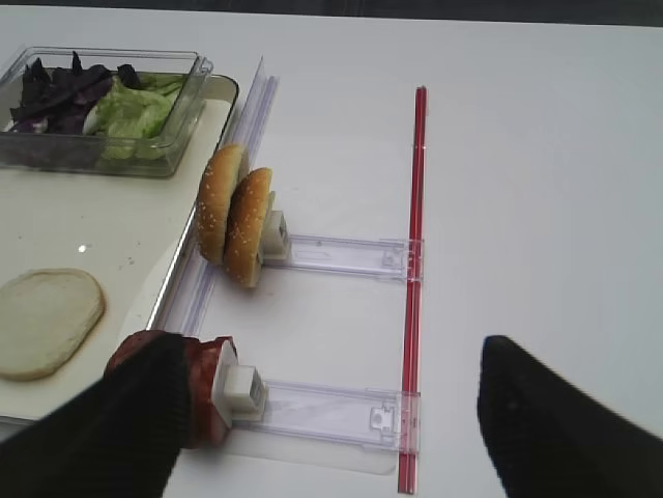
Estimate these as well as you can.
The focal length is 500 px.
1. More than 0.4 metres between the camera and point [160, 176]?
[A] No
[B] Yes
[B] Yes
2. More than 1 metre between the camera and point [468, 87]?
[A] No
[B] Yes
[A] No
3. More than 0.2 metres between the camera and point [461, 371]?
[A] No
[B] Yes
[B] Yes
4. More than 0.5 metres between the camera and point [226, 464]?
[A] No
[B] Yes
[A] No
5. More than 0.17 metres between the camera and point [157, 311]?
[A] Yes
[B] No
[A] Yes
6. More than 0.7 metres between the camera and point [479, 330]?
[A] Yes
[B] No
[B] No
